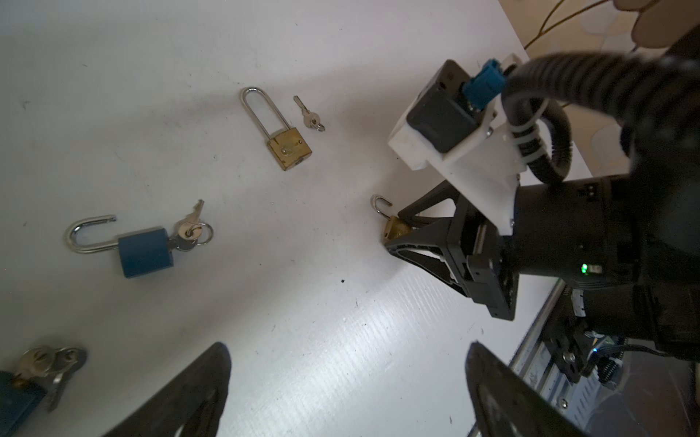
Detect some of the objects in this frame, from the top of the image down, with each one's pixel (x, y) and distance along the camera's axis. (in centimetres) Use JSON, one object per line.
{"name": "silver key", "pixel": [311, 120], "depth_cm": 23.5}
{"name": "silver key", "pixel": [188, 230], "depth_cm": 17.1}
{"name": "silver key", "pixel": [176, 242], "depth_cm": 16.6}
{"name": "blue padlock", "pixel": [141, 253], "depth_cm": 15.3}

